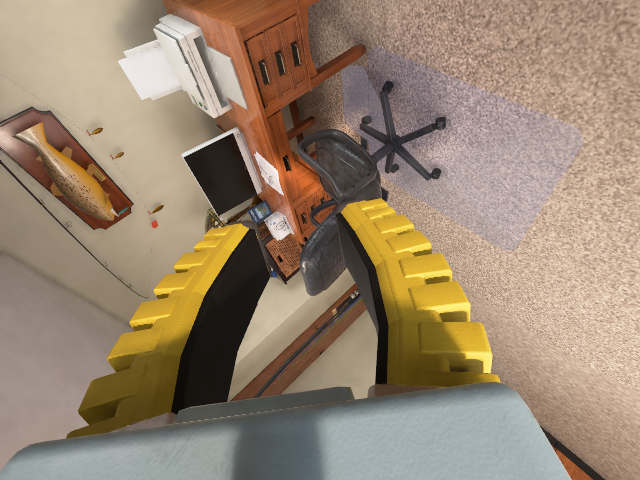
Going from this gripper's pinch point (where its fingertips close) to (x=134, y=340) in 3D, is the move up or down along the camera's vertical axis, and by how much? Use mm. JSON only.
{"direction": "down", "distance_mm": 23}

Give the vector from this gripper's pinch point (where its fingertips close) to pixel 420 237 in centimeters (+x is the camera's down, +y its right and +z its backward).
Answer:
(-0.3, 3.8, 4.0)

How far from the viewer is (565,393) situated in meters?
2.579

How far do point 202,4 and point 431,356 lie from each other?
1991mm

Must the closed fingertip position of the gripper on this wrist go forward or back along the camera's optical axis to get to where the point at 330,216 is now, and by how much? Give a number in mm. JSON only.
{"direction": "forward", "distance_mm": 1354}

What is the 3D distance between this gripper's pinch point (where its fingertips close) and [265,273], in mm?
20

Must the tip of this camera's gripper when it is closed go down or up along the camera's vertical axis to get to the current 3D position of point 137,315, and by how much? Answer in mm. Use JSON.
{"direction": "down", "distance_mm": 19}

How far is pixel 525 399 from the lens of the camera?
3.127 meters

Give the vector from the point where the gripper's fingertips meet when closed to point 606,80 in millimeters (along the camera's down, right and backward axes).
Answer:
(-570, 1028, -1040)

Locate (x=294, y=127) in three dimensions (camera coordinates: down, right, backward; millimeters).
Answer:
(-924, -209, -2723)

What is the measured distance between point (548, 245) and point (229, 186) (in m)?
1.929

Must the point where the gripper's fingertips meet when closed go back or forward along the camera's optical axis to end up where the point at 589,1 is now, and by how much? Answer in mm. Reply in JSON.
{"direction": "forward", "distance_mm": 944}

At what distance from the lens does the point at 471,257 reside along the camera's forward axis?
238.8cm

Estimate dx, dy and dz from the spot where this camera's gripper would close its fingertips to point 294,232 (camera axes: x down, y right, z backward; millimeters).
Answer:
(-59, -186, -2374)

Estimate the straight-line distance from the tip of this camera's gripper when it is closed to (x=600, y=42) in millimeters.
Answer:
1535

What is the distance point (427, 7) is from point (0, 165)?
2.265m

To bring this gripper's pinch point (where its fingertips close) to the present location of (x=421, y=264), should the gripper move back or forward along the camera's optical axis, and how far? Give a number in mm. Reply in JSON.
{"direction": "back", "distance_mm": 51}

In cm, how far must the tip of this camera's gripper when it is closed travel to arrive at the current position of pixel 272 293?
313.0

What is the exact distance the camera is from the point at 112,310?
9.060 ft

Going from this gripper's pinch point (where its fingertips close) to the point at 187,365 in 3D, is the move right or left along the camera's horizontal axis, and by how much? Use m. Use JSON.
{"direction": "left", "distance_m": 0.023}
